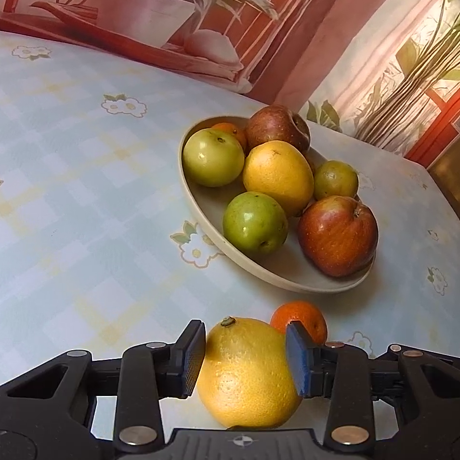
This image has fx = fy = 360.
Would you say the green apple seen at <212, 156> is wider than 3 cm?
yes

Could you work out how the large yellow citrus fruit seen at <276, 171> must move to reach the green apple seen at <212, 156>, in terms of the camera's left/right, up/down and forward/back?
4.7 cm to the left, then 0.9 cm up, then 1.0 cm back

